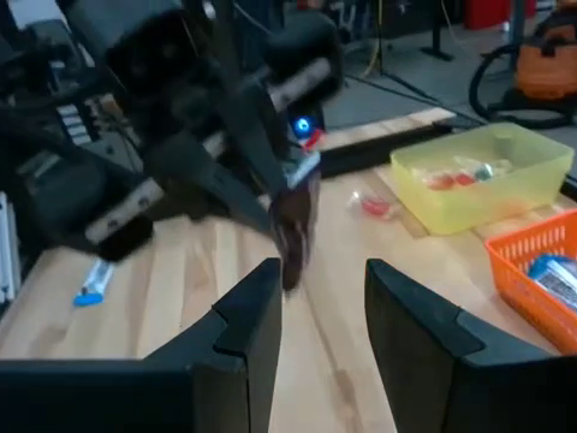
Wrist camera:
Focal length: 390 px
fingertips → the ribbed orange basket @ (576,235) (centimetres):
38
